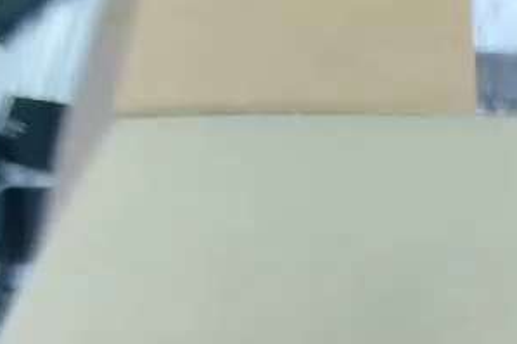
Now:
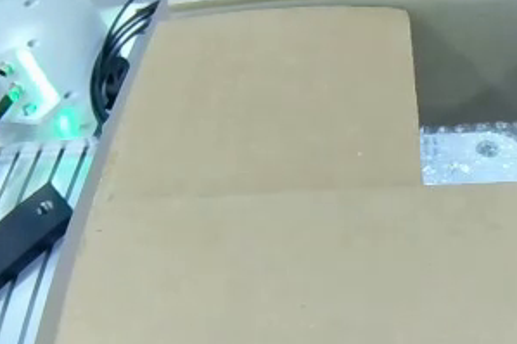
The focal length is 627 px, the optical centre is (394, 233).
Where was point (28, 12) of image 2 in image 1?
out of view
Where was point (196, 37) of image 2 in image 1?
out of view
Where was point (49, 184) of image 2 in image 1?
out of view
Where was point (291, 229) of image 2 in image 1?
out of view
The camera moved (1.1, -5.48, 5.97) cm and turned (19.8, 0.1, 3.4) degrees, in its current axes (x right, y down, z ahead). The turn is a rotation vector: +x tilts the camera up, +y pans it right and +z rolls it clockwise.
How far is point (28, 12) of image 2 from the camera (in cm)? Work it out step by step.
Match in image 1: out of view, so can't triangulate
Depth by eye ~ 52.4 cm
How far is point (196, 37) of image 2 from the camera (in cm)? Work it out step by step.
Match in image 1: out of view, so can't triangulate
Depth by eye ~ 27.4 cm
